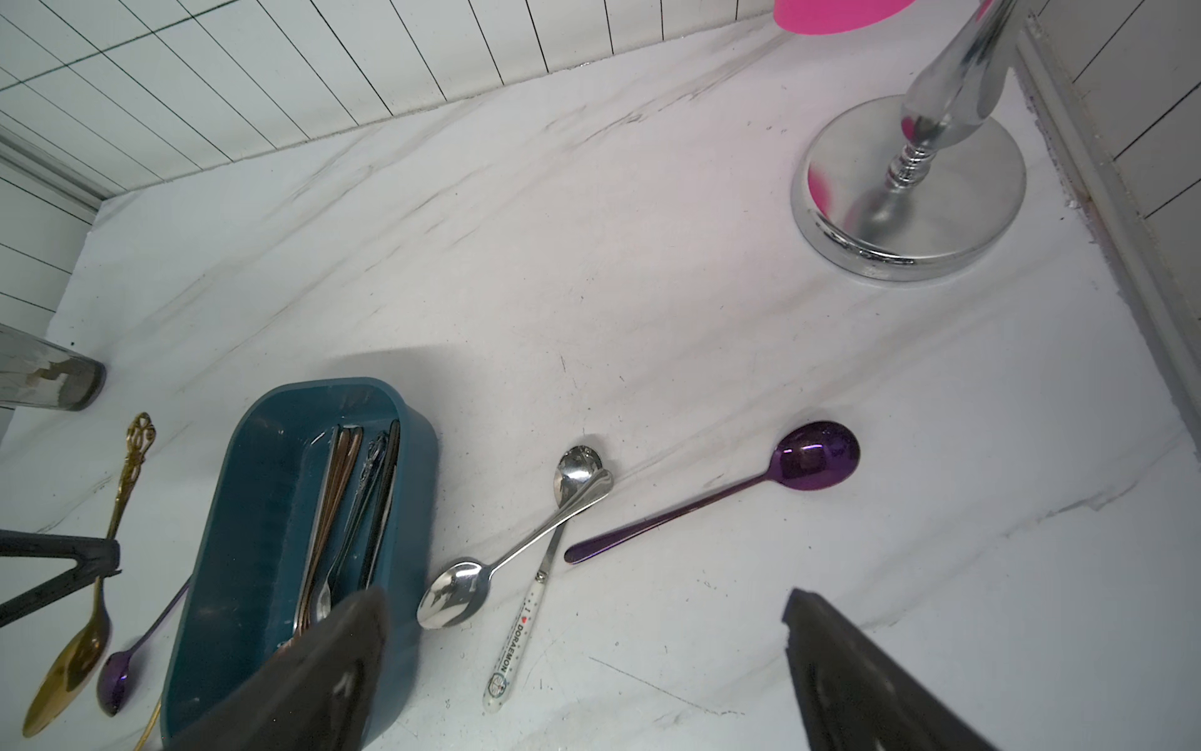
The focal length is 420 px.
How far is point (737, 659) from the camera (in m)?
0.263
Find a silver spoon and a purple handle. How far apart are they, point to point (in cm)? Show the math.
Silver spoon: at (456, 596), depth ≈ 29.8 cm
Purple handle: at (594, 546), depth ≈ 30.4 cm
Gap across the image ≈ 10.3 cm
Depth gap = 30.4 - 29.8 = 0.6 cm
Distance = sqrt(gap across the image^2 + depth gap^2) = sqrt(10.3^2 + 0.6^2) = 10.3 cm
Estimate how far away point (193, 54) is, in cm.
47.2
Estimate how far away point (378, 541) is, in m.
0.342
